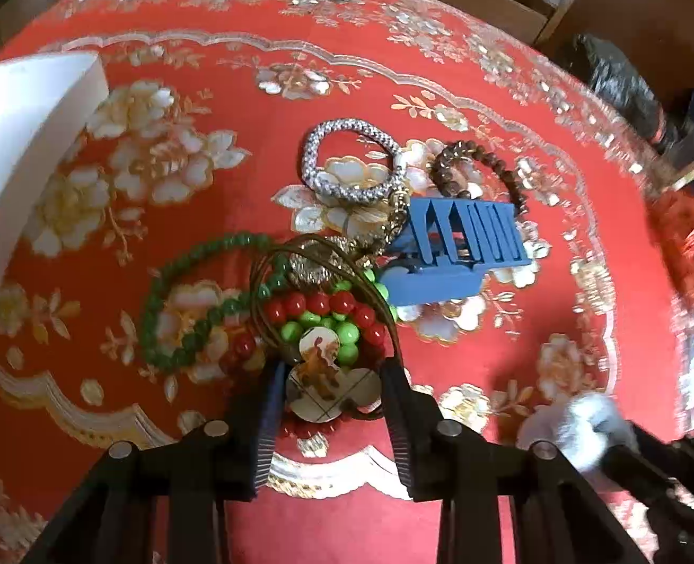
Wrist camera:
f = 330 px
Operator: i need the depth for the spot at pixel 98,275
(Unit: cm) Round it. Answer in JSON.
Robot: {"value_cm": 12}
Operator: How far off is the spot at pixel 411,372 from the spot at pixel 476,410 (cm)? Round it. Answer in JSON.
Robot: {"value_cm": 4}
Operator: 20 centimetres — is the spot at pixel 476,410 closer than that to the camera? Answer in JSON.
Robot: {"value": true}
Operator: Along the viewing direction, how far away is the spot at pixel 552,111 (cm)? Round it. Answer in JSON.
Robot: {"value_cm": 29}
Operator: I wonder if the spot at pixel 149,98 is further away from the camera than the spot at pixel 293,485. Answer in JSON.
Robot: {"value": true}
Operator: Where along the depth axis is the spot at pixel 411,372, counting from the camera (cm)? Round it. Answer in JSON.
Robot: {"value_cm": 14}
Operator: I'd like the distance from the camera to the spot at pixel 370,10. (Unit: cm) Round it. Answer in JSON.
Robot: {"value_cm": 26}
Operator: Between the spot at pixel 370,10 and the spot at pixel 149,98, how far is it (cm)? Round it. Answer in JSON.
Robot: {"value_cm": 25}
